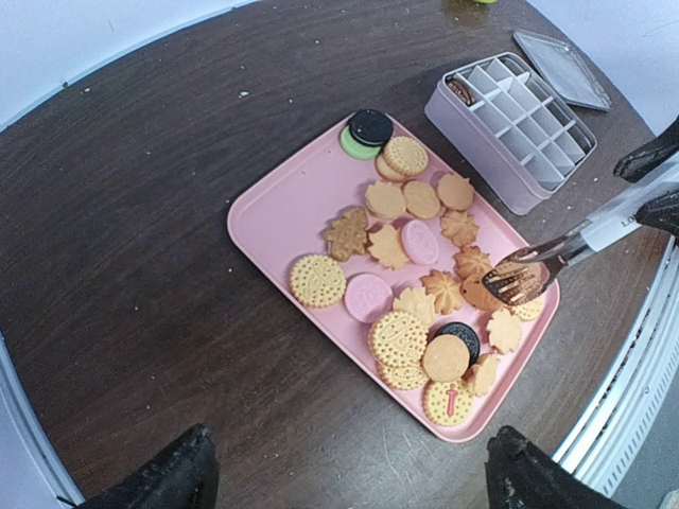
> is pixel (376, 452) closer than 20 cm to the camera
no
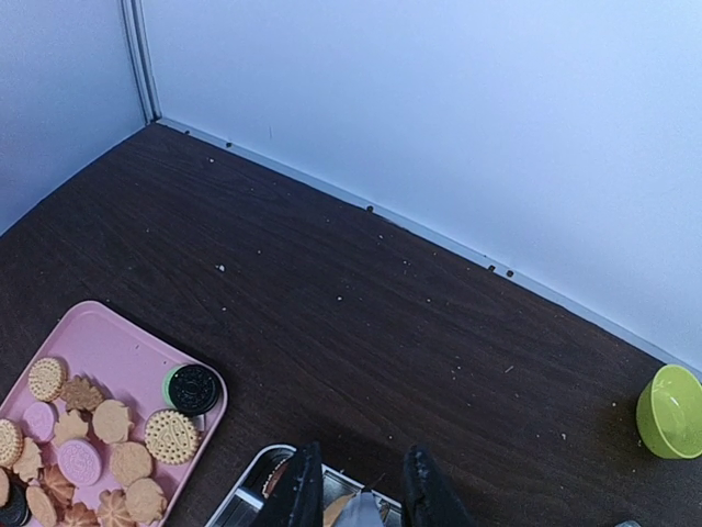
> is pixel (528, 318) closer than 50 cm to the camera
yes
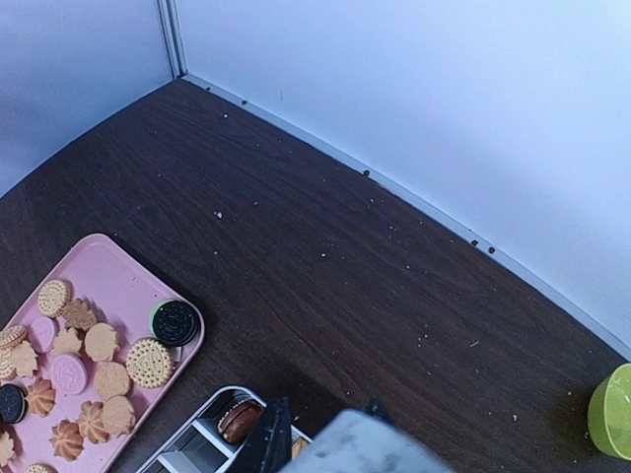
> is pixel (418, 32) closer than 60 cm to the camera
yes
